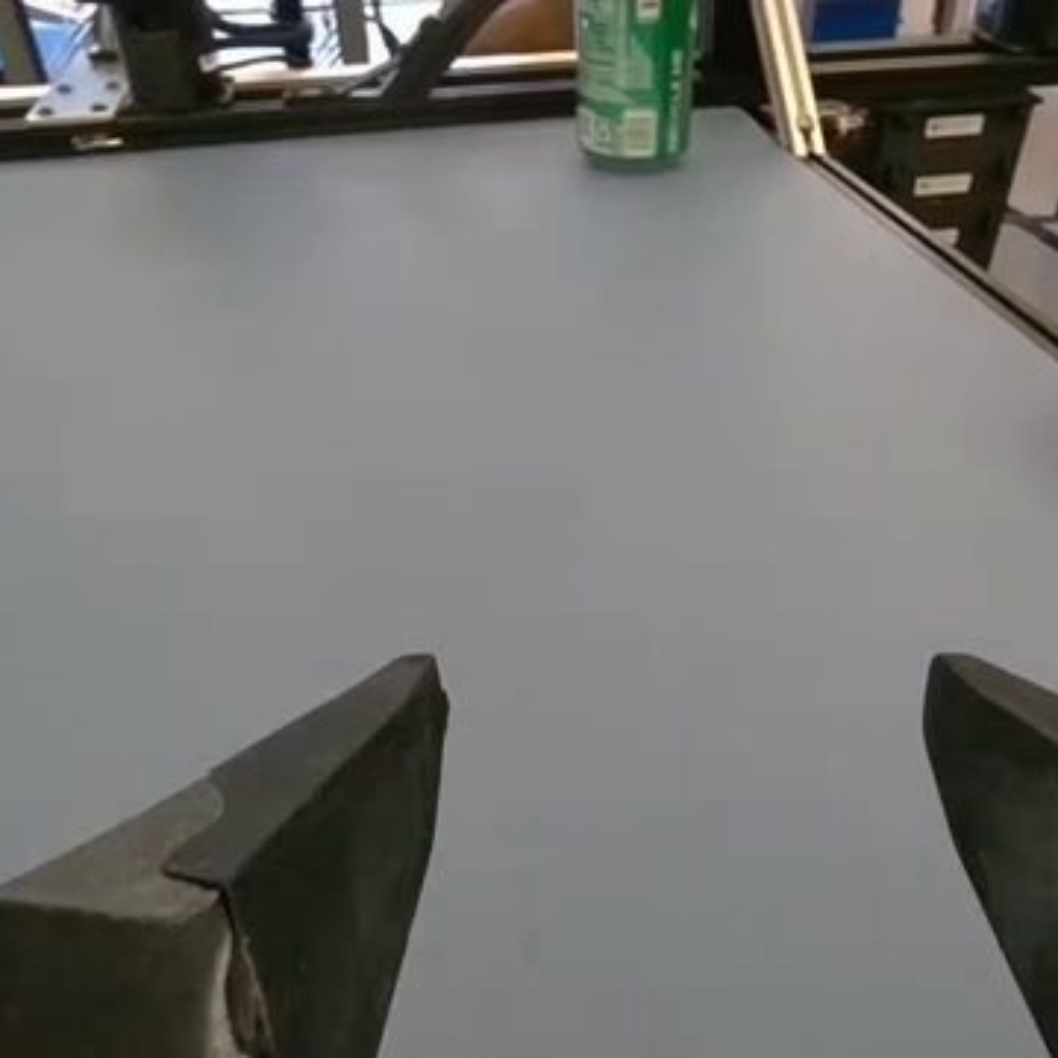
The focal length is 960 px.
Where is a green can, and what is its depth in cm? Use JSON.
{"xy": [639, 72], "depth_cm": 51.0}
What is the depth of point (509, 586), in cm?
27.9
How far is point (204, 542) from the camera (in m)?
0.29
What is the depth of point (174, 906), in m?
0.06
